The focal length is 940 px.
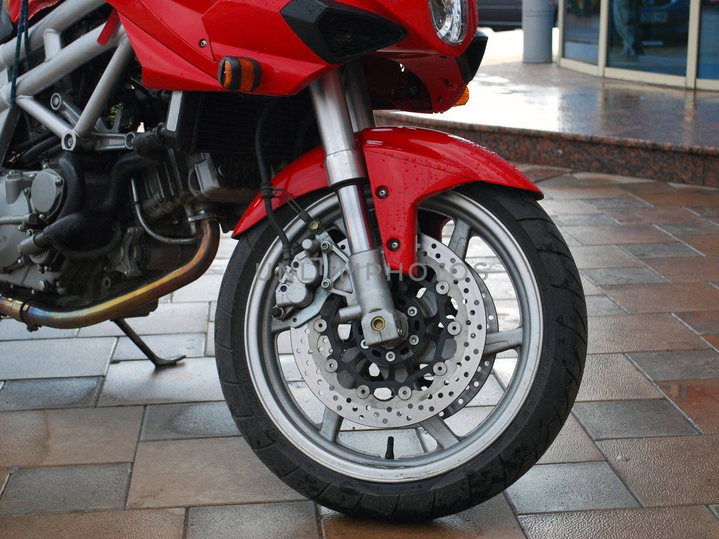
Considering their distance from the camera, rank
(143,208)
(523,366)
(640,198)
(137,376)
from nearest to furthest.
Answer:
(523,366)
(143,208)
(137,376)
(640,198)

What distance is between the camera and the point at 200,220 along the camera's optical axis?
2487 millimetres

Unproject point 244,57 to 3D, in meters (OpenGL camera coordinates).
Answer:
(-0.24, 0.45, -2.00)

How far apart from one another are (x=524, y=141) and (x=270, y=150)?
4424 millimetres

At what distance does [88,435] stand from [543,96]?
19.6ft

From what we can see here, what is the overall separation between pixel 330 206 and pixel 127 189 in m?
0.68

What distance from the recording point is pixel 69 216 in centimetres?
248

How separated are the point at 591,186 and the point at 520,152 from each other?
2.78ft

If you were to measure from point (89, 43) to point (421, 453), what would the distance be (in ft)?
4.53

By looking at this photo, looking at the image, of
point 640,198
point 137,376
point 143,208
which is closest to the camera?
point 143,208

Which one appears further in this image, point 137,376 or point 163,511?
point 137,376

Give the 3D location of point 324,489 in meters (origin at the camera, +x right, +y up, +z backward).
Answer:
(-0.08, -0.51, -2.17)

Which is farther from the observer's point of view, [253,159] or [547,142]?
[547,142]

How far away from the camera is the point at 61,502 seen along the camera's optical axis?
235 centimetres

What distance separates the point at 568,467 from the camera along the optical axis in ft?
8.11

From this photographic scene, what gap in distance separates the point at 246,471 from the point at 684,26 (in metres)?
6.86

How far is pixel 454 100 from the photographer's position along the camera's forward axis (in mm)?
2394

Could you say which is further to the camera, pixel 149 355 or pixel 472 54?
pixel 149 355

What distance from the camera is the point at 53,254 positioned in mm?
2594

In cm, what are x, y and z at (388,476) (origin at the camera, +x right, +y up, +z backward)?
(7, -47, -213)

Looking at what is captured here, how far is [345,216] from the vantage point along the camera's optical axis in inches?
82.0

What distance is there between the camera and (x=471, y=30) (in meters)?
2.01

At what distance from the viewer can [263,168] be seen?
2.15 metres
